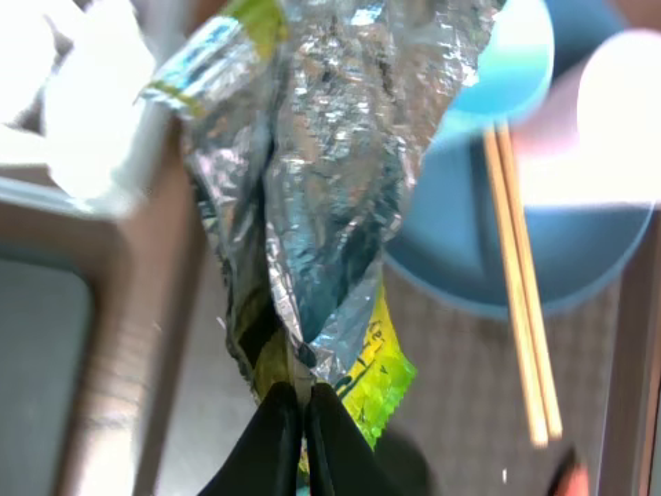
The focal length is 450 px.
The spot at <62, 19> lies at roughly 8.0 inches from the camera.
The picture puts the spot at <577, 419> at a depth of 11.7 inches.
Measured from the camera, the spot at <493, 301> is 9.3 inches away.
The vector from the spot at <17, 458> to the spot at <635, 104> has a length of 13.6 inches.
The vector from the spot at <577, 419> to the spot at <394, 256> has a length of 7.0 inches.
